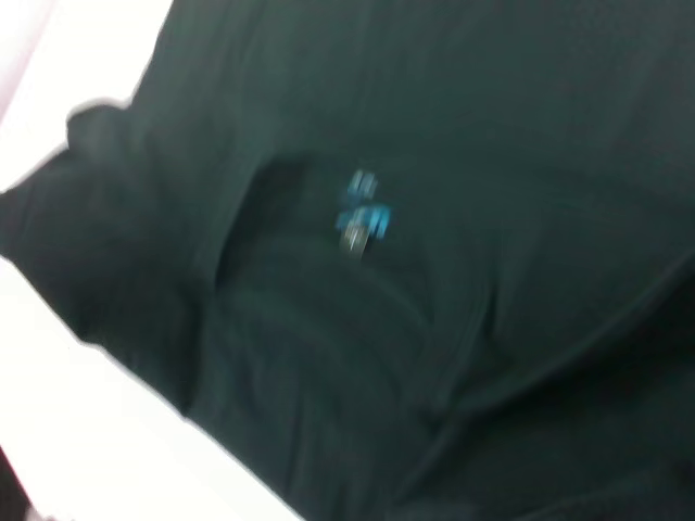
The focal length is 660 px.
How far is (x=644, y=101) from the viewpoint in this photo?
0.870 ft

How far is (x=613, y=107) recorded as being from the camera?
273 mm

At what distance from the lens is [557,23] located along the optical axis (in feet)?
0.975

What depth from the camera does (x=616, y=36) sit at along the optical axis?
279 millimetres

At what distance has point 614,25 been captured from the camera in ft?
0.922
